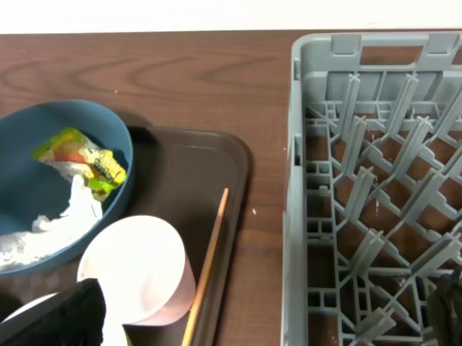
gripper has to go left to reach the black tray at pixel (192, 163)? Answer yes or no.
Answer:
Yes
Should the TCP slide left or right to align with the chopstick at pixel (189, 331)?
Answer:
Left
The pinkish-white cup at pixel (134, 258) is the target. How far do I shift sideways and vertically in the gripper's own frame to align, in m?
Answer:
Left by 0.091 meters / down by 0.076 meters
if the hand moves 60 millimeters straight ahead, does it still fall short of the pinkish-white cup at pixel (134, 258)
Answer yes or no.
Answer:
Yes
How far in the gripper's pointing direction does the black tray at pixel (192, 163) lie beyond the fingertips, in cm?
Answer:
Approximately 28.5 centimeters
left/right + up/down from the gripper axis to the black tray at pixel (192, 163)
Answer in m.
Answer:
Left by 0.080 meters / down by 0.066 meters
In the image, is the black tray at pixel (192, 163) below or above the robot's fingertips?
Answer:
Above
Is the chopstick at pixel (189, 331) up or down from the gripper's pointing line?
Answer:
Down
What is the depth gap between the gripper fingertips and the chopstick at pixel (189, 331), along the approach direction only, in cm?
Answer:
Approximately 13.4 centimeters
